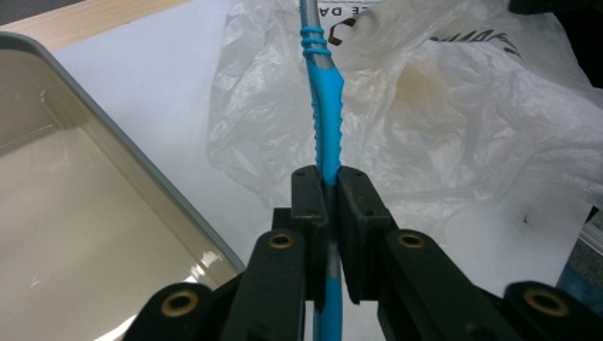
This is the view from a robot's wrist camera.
1. Depth estimate for pixel (306, 132), please. Give it in centimetres.
About 30.8 centimeters.
2. Depth estimate for pixel (454, 181), please. Give it in centimetres.
About 30.6 centimeters.
3. Depth estimate for the toothbrush seen at (324, 107), please. Give it in centimetres.
About 8.5 centimeters.
4. Depth estimate for pixel (322, 232), please. Give it in centimetres.
About 6.8 centimeters.
5. Depth estimate for pixel (155, 43), please. Give it in centimetres.
About 34.8 centimeters.
6. Depth estimate for pixel (50, 101), please. Give it in centimetres.
About 25.1 centimeters.
